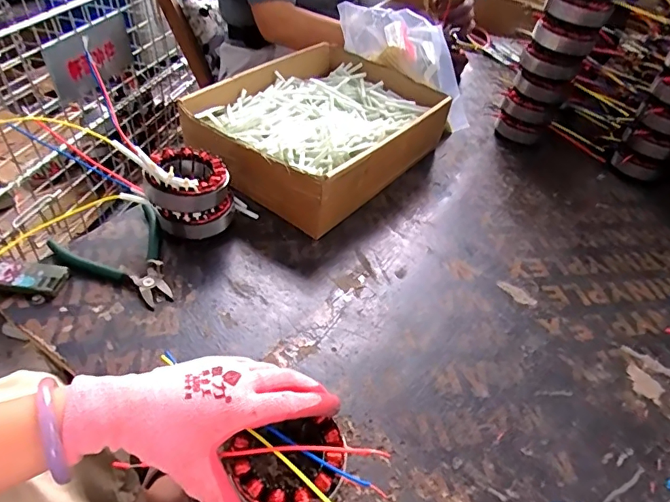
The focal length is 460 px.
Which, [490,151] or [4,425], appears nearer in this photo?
[4,425]

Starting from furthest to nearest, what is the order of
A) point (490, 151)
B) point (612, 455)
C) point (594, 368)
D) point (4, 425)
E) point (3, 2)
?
point (3, 2)
point (490, 151)
point (594, 368)
point (612, 455)
point (4, 425)

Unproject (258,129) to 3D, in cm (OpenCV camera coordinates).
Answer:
(-9.5, -15.2, 58.2)

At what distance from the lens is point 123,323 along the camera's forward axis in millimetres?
450

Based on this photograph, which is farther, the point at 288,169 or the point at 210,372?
the point at 288,169

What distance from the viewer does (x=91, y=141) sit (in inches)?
43.32

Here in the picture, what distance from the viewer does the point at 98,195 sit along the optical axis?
3.795 ft

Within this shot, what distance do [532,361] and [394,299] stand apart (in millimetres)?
151

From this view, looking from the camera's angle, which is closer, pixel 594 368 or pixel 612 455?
pixel 612 455

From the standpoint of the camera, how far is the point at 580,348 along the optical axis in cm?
48.2

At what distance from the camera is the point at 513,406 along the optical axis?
0.425 m

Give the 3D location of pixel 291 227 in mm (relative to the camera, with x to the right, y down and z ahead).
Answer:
(-53, -29, 569)

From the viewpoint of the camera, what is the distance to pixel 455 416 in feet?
1.359

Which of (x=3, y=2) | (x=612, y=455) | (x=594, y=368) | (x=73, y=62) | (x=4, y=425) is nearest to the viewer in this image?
(x=4, y=425)

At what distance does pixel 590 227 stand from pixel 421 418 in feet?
1.291

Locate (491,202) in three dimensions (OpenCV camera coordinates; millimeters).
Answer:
(219, -67, 650)

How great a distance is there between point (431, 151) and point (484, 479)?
1.587 ft

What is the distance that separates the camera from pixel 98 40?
1.032 metres

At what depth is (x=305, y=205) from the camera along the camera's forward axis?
1.722ft

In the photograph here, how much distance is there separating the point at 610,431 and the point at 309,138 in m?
0.438

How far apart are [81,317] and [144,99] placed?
922 mm

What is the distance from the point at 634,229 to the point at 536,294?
0.732ft

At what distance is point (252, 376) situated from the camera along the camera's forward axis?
13.51 inches
